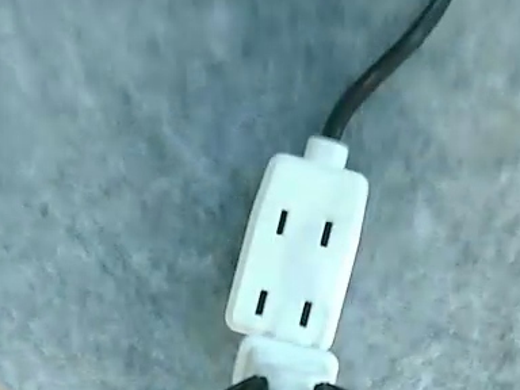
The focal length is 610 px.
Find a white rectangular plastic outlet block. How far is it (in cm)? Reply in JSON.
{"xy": [299, 247], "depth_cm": 16.0}
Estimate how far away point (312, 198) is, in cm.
16.0
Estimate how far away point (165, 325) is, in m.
0.185
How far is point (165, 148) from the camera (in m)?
0.179
